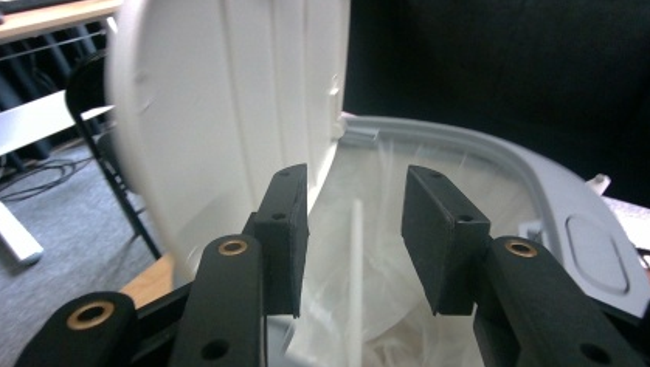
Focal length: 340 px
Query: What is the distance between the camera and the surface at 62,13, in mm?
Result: 1072 mm
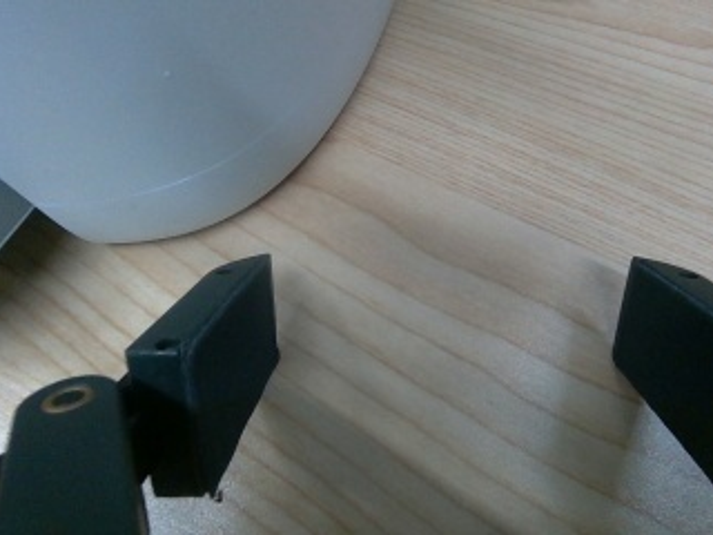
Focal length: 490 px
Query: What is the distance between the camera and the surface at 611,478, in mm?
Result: 90 mm
